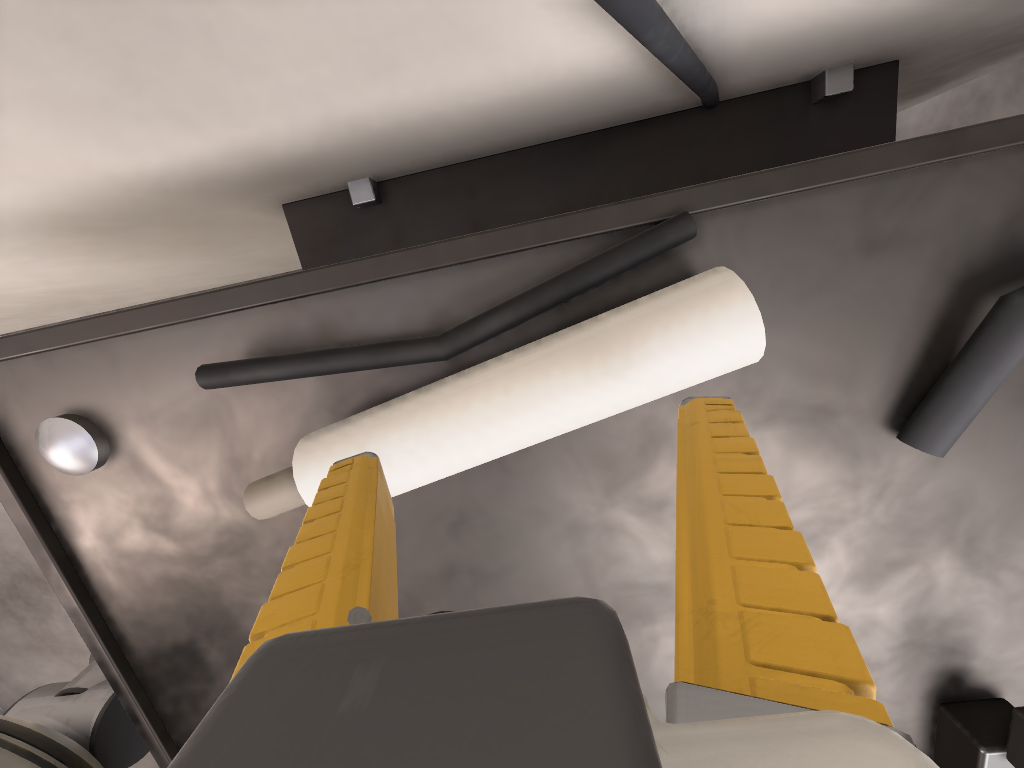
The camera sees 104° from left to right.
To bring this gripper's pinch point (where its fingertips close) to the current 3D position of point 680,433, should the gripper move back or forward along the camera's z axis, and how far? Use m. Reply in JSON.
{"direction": "back", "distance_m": 0.036}

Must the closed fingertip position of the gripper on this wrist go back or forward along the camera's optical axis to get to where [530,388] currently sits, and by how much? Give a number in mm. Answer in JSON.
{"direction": "forward", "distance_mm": 39}

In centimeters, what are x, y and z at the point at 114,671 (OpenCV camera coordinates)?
(-33.0, 23.8, 32.9)

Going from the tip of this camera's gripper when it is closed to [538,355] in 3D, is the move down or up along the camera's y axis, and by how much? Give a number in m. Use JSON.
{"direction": "up", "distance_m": 0.045}

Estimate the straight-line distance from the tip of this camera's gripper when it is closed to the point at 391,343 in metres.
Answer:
0.115

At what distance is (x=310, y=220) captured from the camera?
447 millimetres

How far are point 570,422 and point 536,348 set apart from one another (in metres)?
0.044

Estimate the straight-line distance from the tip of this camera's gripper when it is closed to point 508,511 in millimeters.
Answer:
135

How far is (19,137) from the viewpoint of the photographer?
8.78 inches

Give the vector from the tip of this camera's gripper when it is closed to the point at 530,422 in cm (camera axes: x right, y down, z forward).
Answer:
(0.3, -1.0, 4.3)

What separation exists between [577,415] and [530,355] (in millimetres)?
40

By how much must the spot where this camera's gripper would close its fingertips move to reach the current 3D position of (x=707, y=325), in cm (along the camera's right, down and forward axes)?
(8.8, -5.8, 2.6)

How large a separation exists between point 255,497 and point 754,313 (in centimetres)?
29.9

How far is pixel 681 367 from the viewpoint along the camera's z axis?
0.652 feet

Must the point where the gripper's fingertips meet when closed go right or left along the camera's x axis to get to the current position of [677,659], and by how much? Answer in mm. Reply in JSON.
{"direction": "right", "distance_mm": 18}

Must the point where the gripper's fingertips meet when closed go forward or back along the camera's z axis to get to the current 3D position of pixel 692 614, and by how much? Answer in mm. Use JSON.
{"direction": "back", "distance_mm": 100}

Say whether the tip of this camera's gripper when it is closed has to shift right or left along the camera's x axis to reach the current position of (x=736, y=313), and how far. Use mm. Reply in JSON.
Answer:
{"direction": "right", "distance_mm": 101}

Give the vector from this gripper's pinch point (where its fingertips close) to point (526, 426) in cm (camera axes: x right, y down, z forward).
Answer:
(0.1, -0.7, 4.4)

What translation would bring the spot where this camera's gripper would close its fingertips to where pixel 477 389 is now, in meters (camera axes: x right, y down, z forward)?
(-0.025, -0.027, 0.046)

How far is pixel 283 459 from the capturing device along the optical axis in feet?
0.925
